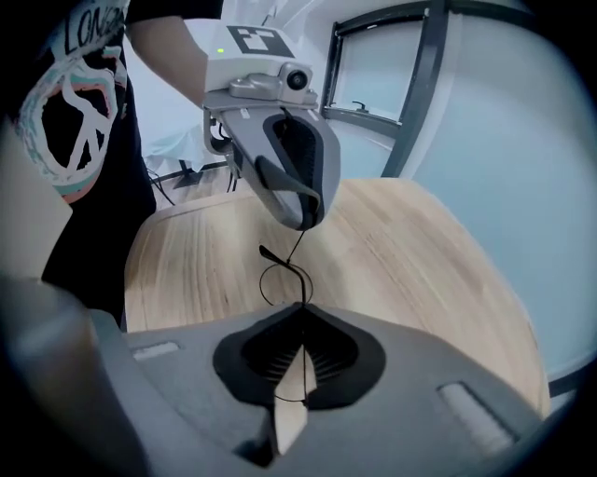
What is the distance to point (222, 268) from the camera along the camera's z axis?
0.151 metres

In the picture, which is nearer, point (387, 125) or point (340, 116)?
point (387, 125)

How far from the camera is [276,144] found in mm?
86

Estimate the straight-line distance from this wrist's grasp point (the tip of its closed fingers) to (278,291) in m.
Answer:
0.039

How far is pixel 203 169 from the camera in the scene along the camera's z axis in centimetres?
183.0

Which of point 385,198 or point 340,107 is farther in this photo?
point 340,107

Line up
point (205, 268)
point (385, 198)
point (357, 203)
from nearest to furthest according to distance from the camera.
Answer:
point (205, 268) < point (357, 203) < point (385, 198)

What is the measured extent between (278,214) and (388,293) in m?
0.154

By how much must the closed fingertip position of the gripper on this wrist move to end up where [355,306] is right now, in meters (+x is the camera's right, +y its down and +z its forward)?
(0.066, 0.022, 0.027)

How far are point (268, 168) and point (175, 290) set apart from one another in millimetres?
167

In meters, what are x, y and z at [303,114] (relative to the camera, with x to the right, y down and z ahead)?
(0.003, -0.111, 0.106)

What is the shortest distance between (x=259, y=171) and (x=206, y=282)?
0.443 feet

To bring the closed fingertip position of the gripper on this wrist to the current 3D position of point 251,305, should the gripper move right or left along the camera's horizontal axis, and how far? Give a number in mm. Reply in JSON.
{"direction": "left", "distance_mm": 42}

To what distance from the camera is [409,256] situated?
0.184 m

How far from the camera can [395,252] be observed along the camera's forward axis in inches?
7.40

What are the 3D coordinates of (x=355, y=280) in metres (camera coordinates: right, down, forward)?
(0.065, 0.054, 0.153)

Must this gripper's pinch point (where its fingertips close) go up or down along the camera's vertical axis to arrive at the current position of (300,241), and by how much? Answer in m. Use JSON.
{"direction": "up", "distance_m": 0.044}

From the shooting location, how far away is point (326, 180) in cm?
9.4

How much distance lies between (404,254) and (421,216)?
16.4cm

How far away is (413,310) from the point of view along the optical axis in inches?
5.05

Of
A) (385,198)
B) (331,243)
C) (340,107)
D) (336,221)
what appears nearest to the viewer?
(331,243)

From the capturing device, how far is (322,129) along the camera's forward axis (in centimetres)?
10.8

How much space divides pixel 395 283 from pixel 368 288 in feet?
0.138

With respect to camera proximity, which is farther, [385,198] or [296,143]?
[385,198]

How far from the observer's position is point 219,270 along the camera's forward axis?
0.149m

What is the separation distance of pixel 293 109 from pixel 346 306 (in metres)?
0.198

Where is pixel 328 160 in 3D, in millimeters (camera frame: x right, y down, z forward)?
(22, -58, 101)
